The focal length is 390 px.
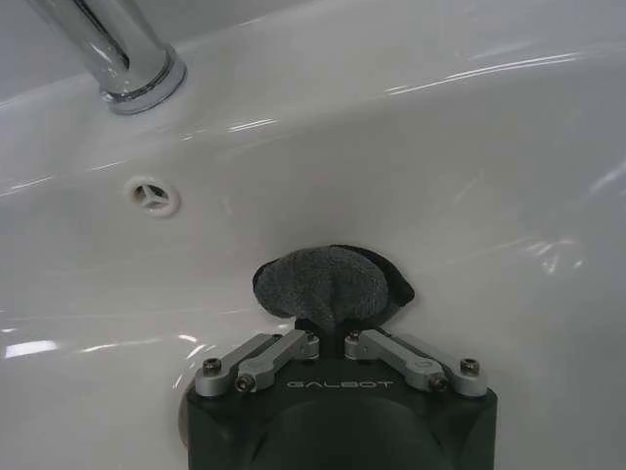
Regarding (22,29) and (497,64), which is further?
(22,29)

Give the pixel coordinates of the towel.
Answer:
(322,284)

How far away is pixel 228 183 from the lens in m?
0.201

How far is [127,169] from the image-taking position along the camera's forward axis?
19.4 centimetres

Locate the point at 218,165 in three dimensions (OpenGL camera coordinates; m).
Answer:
(-0.047, 0.035, -0.191)

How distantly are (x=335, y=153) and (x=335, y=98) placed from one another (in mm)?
26

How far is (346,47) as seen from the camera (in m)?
0.199

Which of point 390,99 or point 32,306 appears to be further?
point 32,306

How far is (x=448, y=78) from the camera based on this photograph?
172 mm

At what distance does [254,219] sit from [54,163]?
115mm

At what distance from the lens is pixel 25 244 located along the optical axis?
23.2cm

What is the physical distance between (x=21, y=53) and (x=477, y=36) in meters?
0.259

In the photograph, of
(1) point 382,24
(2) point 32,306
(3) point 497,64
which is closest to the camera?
(3) point 497,64

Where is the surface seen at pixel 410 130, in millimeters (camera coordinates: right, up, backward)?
(44, 48, -174)

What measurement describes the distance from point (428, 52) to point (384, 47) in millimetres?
23

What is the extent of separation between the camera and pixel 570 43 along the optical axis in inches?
6.24

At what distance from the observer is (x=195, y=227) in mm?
223

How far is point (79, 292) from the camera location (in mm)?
260
